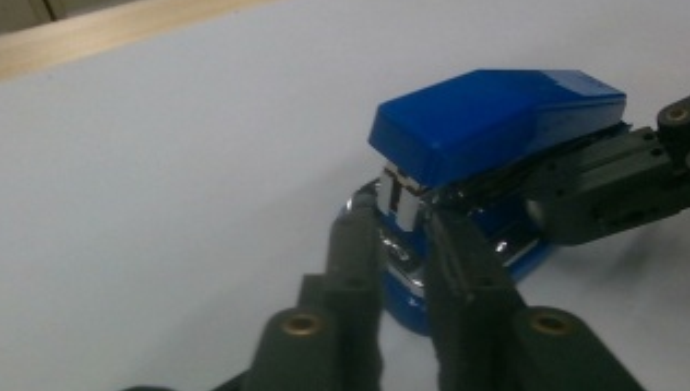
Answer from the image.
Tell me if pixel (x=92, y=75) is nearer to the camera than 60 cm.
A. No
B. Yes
B
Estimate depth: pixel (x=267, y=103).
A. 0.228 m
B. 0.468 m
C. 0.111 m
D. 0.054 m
A
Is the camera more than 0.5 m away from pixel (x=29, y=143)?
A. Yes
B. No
B
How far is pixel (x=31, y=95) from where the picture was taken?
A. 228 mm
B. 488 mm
A
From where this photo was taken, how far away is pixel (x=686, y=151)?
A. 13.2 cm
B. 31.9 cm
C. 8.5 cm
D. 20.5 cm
A
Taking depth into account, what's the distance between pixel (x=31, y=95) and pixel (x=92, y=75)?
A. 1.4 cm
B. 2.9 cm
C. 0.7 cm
B
